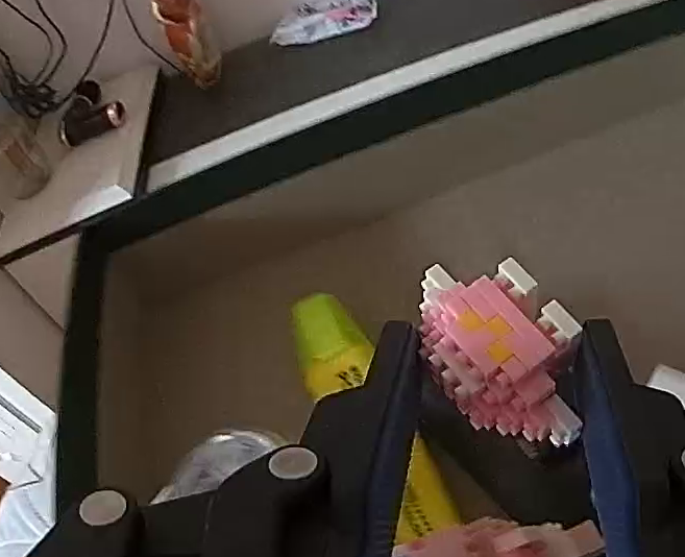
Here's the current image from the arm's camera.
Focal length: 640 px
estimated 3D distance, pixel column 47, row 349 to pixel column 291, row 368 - 93.6 cm.
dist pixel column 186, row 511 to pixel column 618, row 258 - 17.9 cm.
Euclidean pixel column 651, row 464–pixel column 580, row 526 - 7.0 cm.
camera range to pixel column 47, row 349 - 102.2 cm.
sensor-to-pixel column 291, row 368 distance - 23.3 cm.
